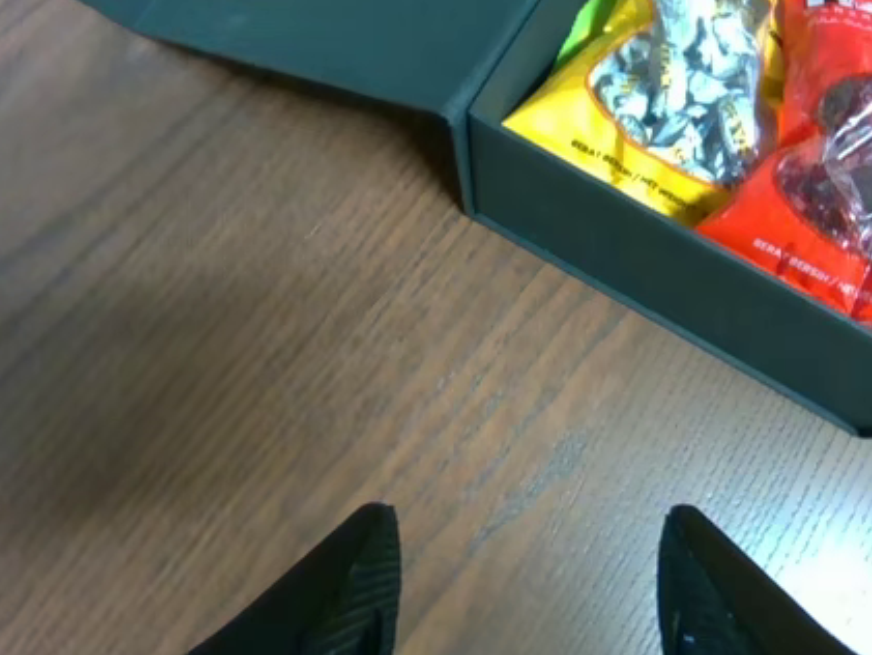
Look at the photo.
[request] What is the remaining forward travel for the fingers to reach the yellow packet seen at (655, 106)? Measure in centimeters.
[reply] 16.4 centimeters
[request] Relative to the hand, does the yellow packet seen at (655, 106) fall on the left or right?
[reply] right
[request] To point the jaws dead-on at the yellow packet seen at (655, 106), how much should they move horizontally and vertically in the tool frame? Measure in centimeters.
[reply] right by 4.5 centimeters / up by 3.1 centimeters
